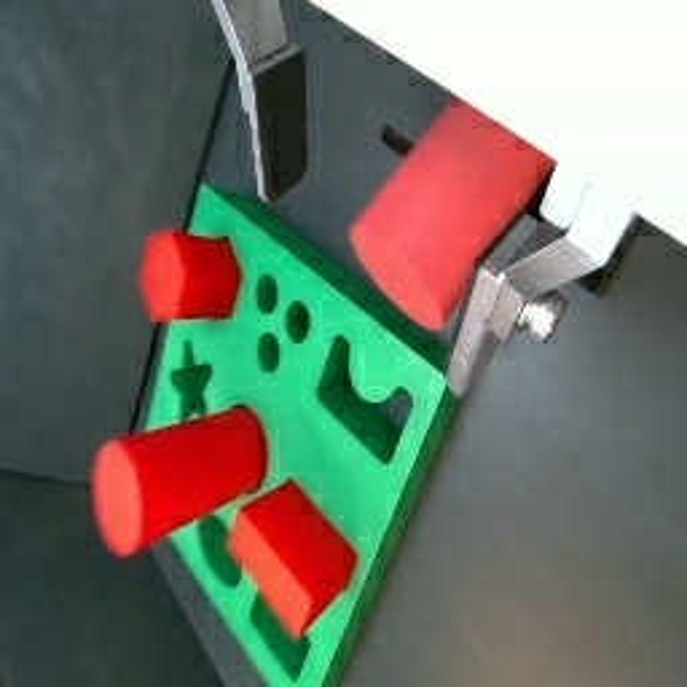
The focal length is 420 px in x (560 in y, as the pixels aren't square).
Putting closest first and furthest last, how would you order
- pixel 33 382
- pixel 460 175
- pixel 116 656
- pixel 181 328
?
pixel 460 175 → pixel 181 328 → pixel 116 656 → pixel 33 382

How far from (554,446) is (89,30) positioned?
42.4 centimetres

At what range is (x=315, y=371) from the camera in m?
0.28

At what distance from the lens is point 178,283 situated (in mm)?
279

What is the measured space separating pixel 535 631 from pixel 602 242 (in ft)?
0.79

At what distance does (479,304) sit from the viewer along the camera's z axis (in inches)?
4.30

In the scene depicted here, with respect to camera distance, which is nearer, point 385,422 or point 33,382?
point 385,422

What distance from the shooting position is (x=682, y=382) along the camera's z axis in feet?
0.71

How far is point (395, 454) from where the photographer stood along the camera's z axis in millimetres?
253

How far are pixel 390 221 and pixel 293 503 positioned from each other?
0.544 feet

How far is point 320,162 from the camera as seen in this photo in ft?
1.09

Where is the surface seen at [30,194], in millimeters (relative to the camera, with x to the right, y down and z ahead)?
(-279, -104, 381)

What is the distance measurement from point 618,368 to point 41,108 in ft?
1.51

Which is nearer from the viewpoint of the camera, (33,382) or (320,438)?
(320,438)

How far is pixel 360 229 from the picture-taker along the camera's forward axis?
18.2 cm

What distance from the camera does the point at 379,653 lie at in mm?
322

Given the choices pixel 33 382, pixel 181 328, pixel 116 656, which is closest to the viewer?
pixel 181 328

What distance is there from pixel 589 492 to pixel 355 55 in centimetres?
27.2

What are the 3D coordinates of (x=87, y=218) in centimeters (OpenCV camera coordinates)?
(-23.7, -9.1, 39.7)

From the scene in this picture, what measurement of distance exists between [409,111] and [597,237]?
22.9 centimetres

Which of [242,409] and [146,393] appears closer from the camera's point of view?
[242,409]

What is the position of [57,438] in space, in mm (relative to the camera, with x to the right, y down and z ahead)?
(-317, 79, 475)

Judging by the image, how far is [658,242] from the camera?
8.65 inches
